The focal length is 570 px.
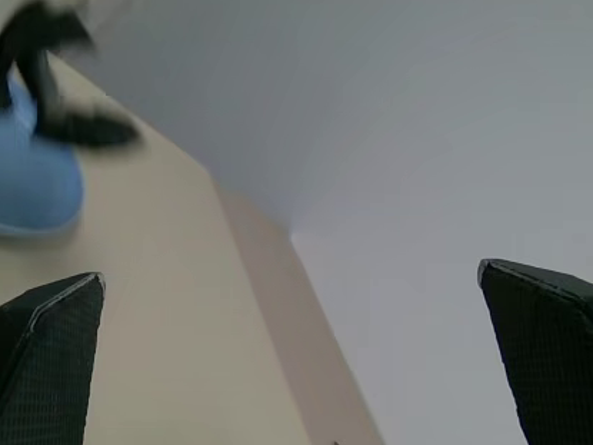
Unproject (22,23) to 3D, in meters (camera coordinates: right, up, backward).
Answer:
(-0.112, 0.082, -0.225)

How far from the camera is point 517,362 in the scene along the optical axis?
91mm

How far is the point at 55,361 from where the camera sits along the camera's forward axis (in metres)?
0.072

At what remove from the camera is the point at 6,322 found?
6.8 cm

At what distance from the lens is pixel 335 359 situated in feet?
2.391

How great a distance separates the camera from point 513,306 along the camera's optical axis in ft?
0.302

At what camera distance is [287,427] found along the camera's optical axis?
0.507 metres

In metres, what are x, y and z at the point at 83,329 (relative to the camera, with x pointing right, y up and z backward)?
(-0.034, -0.017, -0.086)

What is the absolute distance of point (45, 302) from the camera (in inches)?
2.87

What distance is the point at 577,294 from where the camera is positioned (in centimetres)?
7.8

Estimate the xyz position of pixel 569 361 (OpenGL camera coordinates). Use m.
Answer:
(0.036, -0.018, -0.077)

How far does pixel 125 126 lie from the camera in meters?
0.319
